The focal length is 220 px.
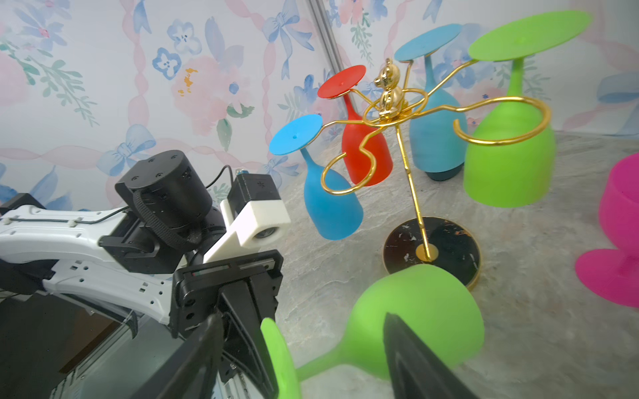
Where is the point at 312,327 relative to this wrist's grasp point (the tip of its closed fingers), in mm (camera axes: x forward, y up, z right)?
(337, -181, 21)

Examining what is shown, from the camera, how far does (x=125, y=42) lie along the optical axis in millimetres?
493

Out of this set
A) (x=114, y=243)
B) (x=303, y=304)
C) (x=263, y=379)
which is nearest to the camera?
(x=263, y=379)

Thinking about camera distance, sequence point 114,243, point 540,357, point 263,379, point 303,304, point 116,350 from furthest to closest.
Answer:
point 116,350
point 303,304
point 540,357
point 114,243
point 263,379

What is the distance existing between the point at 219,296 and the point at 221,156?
1.904 feet

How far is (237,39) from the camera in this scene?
0.62 metres

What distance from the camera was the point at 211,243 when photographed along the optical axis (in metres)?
0.23

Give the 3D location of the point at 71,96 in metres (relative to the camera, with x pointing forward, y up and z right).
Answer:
(0.475, 0.207, -0.490)

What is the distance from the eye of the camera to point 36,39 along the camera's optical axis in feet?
1.40

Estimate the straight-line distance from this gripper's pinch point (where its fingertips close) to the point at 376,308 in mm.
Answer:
91

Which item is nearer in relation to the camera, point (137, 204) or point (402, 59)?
point (137, 204)

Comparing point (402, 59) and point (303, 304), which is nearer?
point (402, 59)

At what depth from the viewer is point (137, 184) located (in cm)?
20.1

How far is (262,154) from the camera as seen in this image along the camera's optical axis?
0.77 metres

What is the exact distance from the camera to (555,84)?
1.432ft

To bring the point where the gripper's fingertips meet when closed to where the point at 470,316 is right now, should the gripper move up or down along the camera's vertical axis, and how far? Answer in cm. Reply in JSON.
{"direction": "down", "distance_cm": 3.3}

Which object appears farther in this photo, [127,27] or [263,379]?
[127,27]

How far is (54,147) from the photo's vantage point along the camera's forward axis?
0.49 m

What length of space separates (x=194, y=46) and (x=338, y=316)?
0.68 m

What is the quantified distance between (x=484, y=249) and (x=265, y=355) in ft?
1.33

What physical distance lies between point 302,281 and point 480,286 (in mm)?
325

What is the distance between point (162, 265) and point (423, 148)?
385 mm

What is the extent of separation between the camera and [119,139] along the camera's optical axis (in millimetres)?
542

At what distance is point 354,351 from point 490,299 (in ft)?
1.01

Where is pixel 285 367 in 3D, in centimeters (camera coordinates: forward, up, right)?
(12.8, -9.0, -0.9)

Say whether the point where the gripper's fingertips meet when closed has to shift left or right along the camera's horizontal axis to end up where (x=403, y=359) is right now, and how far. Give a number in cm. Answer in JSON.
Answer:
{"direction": "right", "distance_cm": 3.6}

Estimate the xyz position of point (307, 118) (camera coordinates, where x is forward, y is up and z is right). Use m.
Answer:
(0.294, 0.100, 0.006)
